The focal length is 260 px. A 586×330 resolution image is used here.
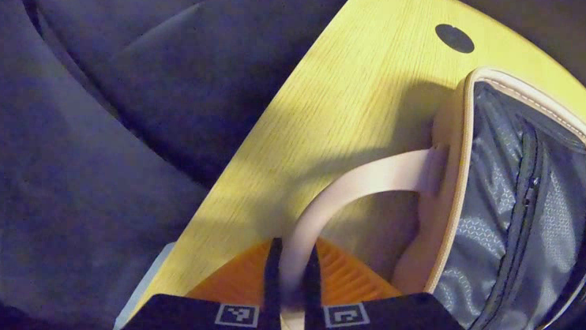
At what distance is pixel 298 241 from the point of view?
0.408 feet

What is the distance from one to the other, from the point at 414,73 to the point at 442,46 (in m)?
0.073

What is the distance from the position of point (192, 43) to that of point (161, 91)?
0.292 ft

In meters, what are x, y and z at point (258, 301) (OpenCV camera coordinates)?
(-0.013, 0.062, 0.086)

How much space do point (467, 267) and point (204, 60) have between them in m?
0.381

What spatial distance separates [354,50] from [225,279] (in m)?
0.233

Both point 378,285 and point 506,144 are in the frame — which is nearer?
point 378,285

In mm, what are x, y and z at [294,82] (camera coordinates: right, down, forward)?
(1, -80, 205)

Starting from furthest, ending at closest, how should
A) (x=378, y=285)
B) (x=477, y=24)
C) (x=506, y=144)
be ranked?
(x=477, y=24) → (x=506, y=144) → (x=378, y=285)

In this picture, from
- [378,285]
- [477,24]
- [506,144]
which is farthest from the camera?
[477,24]

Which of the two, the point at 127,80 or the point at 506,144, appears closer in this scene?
the point at 506,144

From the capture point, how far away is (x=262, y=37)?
307 millimetres

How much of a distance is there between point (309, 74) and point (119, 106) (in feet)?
0.918

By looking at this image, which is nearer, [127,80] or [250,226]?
[250,226]

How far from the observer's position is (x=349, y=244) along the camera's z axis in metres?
0.162

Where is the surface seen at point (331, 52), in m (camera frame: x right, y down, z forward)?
(0.037, -0.120, 0.214)

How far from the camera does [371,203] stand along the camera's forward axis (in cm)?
16.9

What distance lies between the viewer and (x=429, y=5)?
23.5cm

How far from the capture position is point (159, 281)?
15.6 centimetres

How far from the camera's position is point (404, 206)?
16.7cm

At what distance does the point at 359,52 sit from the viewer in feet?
0.702

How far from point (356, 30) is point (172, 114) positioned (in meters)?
0.282

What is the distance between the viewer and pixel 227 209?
0.174m
